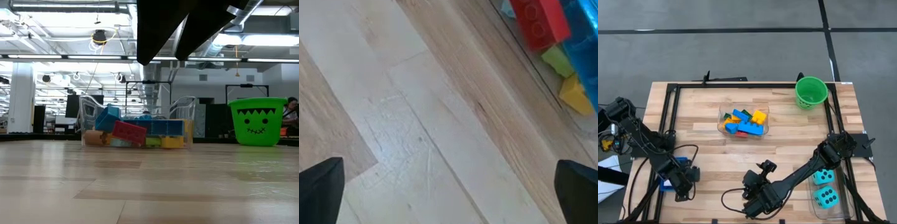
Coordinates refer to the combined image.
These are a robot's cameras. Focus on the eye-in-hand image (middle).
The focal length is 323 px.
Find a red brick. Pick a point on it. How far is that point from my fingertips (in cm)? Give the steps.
Where the fingertips would meet: pixel (451, 171), depth: about 10.9 cm
Red brick: pixel (537, 3), depth: about 26.2 cm
Ahead = object depth - fingertip depth = 26.2 - 10.9 = 15.3 cm
Right of the fingertips: about 8.5 cm
Down from the fingertips: about -11.1 cm
Straight-line distance = sqrt(ahead^2 + right^2 + down^2) = sqrt(15.3^2 + 8.5^2 + (-11.1)^2) = 20.7 cm
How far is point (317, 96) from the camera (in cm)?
21.9
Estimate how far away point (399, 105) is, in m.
0.239
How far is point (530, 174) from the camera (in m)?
0.259
